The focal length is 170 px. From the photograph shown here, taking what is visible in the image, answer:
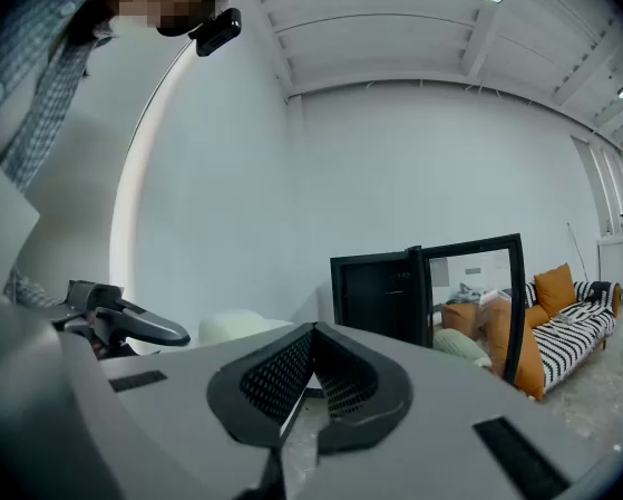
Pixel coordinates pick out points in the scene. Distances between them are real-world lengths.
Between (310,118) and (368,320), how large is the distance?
5.573ft

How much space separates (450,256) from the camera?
490 mm

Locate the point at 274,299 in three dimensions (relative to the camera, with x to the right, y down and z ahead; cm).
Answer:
(-20.1, 27.2, 89.3)

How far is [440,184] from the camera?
0.993 meters

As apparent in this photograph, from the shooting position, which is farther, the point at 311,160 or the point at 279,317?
the point at 311,160

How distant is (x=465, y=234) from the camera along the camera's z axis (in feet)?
3.028

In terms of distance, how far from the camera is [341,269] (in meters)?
0.690

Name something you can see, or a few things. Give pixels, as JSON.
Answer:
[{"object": "food", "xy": [234, 326]}, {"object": "fridge", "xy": [377, 292]}]

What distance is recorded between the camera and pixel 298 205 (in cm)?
125.0

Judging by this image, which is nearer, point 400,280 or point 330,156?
point 400,280

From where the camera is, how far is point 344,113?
48.50 inches

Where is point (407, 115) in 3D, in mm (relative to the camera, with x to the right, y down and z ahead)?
(829, -1158, 1088)

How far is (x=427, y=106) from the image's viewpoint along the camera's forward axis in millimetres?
1044

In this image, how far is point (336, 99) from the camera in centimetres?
126.8

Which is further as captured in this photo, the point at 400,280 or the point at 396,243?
the point at 396,243

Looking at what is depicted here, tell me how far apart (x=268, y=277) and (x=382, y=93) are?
1891 mm

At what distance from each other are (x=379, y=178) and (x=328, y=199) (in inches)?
16.17

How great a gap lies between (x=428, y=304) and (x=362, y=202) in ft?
2.646
